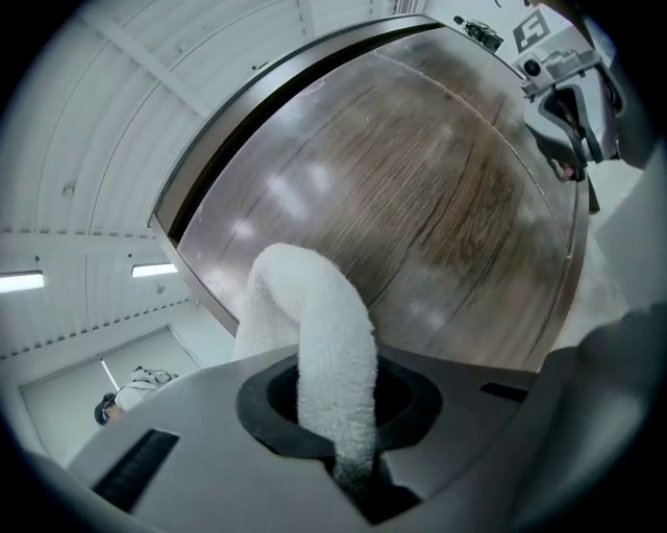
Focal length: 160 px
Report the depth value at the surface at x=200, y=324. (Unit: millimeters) About 3521 mm
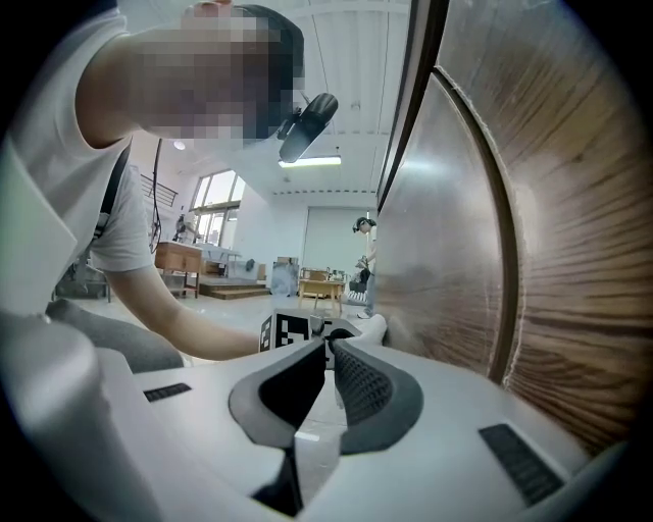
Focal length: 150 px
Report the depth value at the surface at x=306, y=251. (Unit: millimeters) About 4788 mm
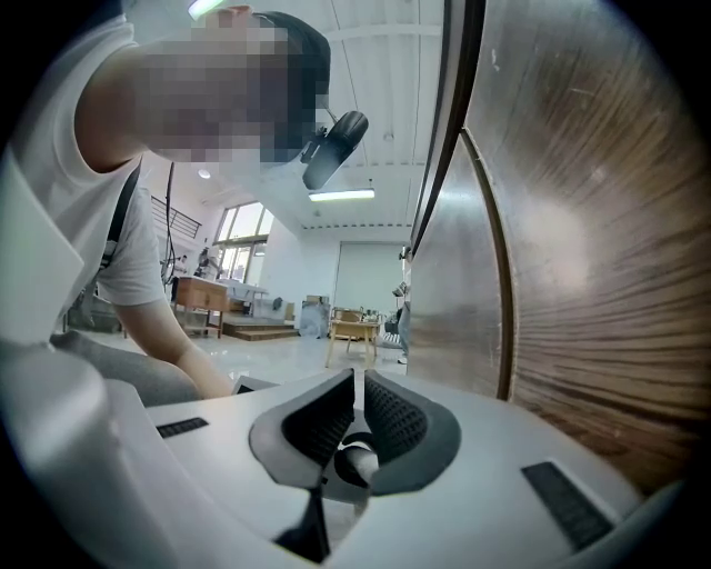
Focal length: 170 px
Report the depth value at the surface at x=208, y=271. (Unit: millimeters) About 3170 mm
